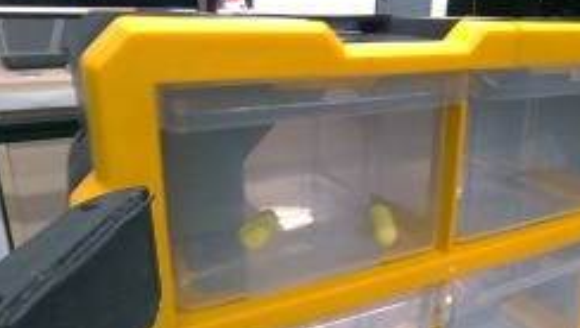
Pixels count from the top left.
Input: Figure out whether the point at (517, 250) or the point at (269, 34) is nearer the camera. Reply in plain English.
Output: Pretty sure it's the point at (269, 34).
Input: Let me know how far beyond the point at (203, 234) the point at (574, 58) sits along the viewing direction. Reply in plain English.
Output: Roughly 3.7 centimeters farther from the camera.
Input: The point at (414, 108) or the point at (32, 210), which one's closer? Reply in plain English.
Output: The point at (414, 108) sits closer.
Input: Roughly how far is the point at (543, 172) from the point at (269, 34) in the actual scene? Reply in plain English.
Output: Roughly 16.4 centimeters in a straight line.
Input: How far away from the viewer does the point at (543, 172) sit? Reply in plain English.
Output: Around 24.5 centimeters.
Input: how far is the point at (414, 108) from the point at (203, 234) in real life
Reply in plain English.
Output: Looks like 8.8 centimeters.
